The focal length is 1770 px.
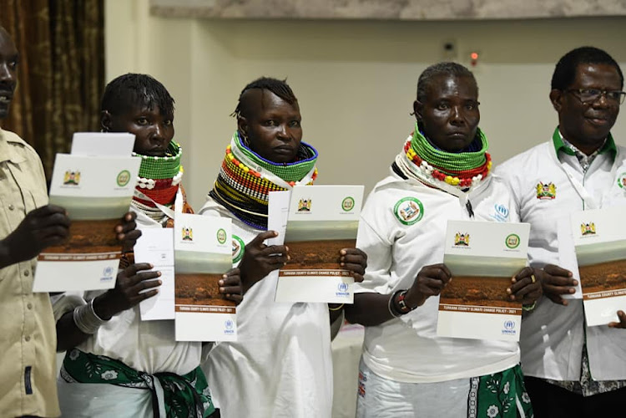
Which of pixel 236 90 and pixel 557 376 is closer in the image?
pixel 557 376

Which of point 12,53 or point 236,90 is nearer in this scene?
point 12,53

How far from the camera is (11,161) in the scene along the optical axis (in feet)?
15.3

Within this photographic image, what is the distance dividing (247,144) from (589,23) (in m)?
5.40

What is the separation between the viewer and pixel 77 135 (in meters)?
4.41

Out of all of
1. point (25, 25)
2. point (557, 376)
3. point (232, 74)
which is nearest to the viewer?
point (557, 376)

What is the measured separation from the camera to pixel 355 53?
1212 cm

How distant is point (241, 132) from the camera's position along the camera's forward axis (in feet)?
19.8

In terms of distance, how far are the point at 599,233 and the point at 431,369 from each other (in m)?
0.73

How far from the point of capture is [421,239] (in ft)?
19.9

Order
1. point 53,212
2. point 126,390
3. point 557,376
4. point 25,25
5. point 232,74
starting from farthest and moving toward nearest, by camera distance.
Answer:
1. point 232,74
2. point 25,25
3. point 557,376
4. point 126,390
5. point 53,212

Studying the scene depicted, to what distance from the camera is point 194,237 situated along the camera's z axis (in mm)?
5199

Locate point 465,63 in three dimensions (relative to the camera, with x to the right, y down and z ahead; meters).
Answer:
(1.00, -0.95, 11.59)

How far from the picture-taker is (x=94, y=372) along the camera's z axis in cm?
508

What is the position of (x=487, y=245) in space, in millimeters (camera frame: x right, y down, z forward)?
(560, 117, 5699)

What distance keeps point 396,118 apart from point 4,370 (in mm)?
7712

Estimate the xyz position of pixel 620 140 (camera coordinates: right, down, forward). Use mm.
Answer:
(1876, -415, 10797)

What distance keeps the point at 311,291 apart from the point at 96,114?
5887 millimetres

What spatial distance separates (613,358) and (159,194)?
1.96m

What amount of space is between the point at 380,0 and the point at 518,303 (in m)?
5.46

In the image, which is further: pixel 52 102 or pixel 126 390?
pixel 52 102

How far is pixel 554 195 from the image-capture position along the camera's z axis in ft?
21.4

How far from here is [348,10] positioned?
11.2m
